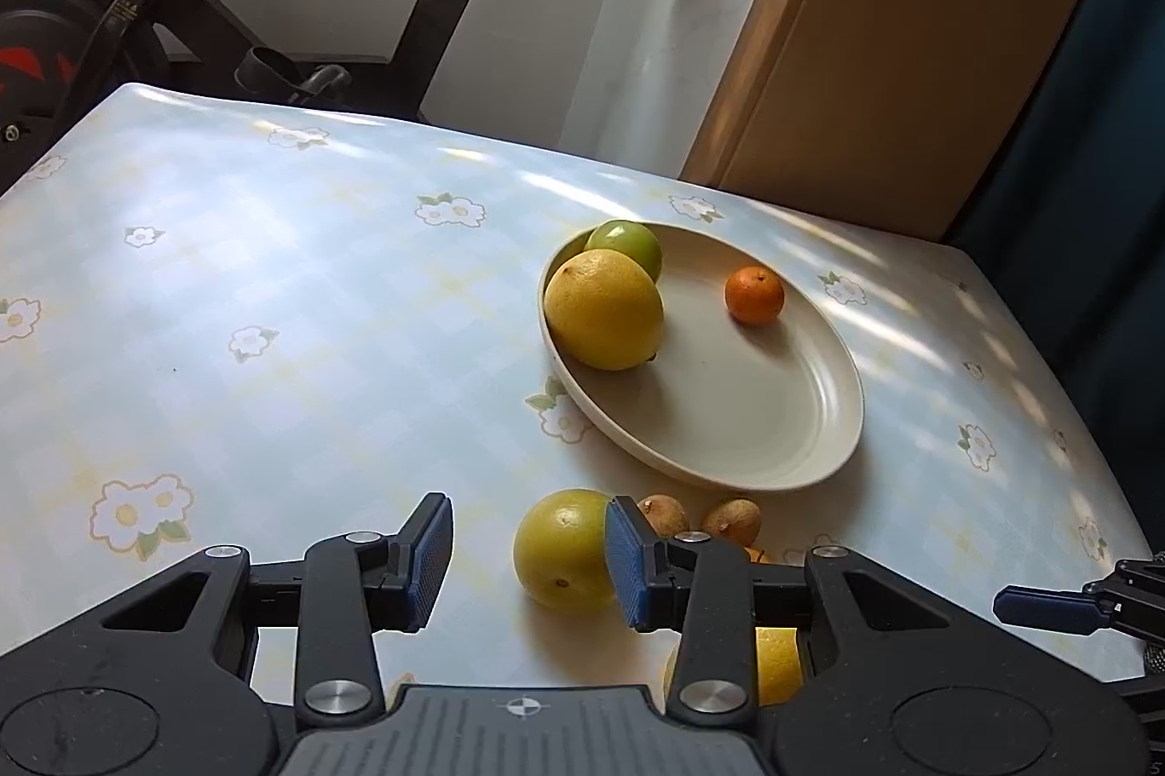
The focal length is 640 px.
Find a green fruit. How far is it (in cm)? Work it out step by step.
Position in the image: (629, 237)
Edges: (596, 229), (662, 258)
Apparent size = √((662 - 596)² + (258 - 229)²) = 72 px
Physical size ≈ 4.1 cm
Distance from the camera = focal length × physical size / apparent size = 640 × 4.1 / 72 = 36.4 cm
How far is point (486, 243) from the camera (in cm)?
38.8
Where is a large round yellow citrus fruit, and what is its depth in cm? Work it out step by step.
Position in the image: (605, 310)
Edges: (581, 253), (627, 368)
Apparent size = √((627 - 581)² + (368 - 253)²) = 124 px
Physical size ≈ 6.1 cm
Distance from the camera = focal length × physical size / apparent size = 640 × 6.1 / 124 = 31.5 cm
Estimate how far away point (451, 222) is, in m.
0.394
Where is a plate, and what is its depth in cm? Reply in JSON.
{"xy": [757, 410], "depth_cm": 33.9}
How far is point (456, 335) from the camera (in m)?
0.329
